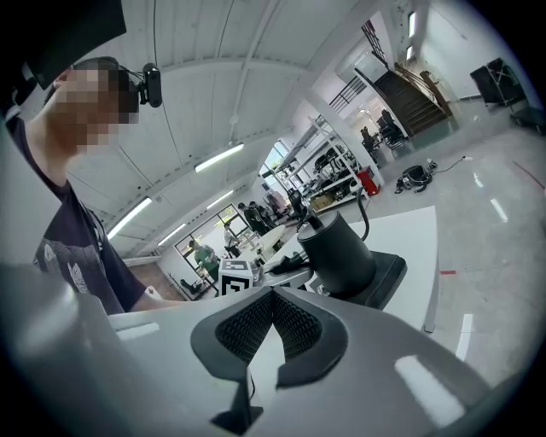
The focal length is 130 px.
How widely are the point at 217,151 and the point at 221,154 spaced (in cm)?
50.6

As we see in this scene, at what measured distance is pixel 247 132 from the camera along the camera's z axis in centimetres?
275.2

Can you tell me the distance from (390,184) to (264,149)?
372.0cm

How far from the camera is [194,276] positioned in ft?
13.895

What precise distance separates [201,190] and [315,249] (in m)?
4.260

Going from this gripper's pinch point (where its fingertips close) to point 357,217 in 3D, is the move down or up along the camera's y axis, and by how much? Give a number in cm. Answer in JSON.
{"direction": "up", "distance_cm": 15.3}

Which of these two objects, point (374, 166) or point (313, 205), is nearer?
point (374, 166)

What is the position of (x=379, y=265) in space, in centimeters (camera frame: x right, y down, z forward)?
(22.8, 9.2, 22.6)

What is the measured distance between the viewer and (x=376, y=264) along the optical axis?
9.23 inches

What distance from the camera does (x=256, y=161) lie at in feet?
14.969

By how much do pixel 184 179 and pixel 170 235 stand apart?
2.348m

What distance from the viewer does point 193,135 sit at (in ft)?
5.708

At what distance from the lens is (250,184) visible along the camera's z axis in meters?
5.133

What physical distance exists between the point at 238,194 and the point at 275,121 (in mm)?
2954

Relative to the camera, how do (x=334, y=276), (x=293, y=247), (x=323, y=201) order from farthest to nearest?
(x=323, y=201) > (x=293, y=247) > (x=334, y=276)

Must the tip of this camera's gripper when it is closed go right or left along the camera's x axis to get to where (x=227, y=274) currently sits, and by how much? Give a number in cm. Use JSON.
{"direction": "left", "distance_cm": 7.4}

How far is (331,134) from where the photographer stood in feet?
7.152

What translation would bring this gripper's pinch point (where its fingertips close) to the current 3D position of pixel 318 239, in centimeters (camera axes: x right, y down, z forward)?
(8.8, -2.3, 11.8)

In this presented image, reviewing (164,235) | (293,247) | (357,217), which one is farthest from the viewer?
(164,235)

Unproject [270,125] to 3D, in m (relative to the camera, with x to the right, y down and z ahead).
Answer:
(-0.077, -2.679, 3.041)

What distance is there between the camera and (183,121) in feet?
4.539

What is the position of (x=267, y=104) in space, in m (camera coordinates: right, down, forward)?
(-0.133, -2.534, 2.194)

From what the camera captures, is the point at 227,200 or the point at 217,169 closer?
the point at 217,169

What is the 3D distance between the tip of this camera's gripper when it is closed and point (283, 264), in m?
0.175

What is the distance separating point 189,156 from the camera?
212.2cm

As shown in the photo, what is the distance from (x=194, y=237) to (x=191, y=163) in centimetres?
300.8

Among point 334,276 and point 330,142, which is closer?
point 334,276
